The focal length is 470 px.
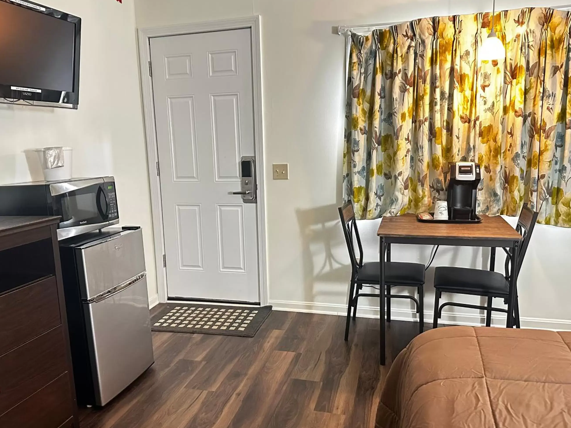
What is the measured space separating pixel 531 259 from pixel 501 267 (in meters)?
0.19

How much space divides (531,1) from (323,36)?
4.25ft

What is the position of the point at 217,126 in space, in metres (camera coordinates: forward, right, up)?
(3.59, -0.52, 0.67)

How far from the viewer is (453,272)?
9.77 ft

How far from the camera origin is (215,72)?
139 inches

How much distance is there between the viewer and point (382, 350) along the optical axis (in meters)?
2.80

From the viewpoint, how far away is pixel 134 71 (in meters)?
3.60

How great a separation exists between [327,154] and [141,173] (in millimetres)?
1458

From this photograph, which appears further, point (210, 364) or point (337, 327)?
point (337, 327)

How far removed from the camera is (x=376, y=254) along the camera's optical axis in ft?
11.3

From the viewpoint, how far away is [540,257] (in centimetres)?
319

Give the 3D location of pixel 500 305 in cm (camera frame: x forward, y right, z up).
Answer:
(331, 149, -64)

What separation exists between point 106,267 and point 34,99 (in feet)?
3.06

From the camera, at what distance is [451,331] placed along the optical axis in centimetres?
175

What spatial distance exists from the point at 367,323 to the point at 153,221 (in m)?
1.87

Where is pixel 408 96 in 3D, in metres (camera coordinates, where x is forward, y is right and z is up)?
(3.11, 0.80, 0.76)

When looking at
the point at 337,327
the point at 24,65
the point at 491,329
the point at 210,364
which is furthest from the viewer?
the point at 337,327

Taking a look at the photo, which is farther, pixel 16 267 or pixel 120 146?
pixel 120 146

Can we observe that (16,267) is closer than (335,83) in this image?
Yes

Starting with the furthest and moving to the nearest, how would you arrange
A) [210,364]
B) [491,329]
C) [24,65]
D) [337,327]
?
[337,327], [210,364], [24,65], [491,329]

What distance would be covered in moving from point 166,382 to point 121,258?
75 centimetres

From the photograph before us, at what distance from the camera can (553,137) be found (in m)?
2.95

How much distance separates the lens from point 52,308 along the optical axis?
6.53 feet
